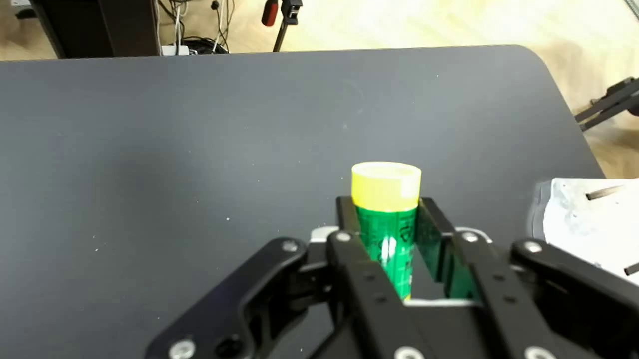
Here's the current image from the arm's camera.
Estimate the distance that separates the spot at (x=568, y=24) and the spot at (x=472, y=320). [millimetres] It comes to 2774 mm.
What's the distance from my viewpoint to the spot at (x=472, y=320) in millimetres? About 90 mm from the camera.
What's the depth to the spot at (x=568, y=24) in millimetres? Roughly 2228 mm from the viewpoint.
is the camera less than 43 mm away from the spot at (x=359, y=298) No
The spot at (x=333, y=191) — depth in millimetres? The camera is 432 mm from the spot at (x=333, y=191).
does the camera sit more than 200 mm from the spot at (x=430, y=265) No
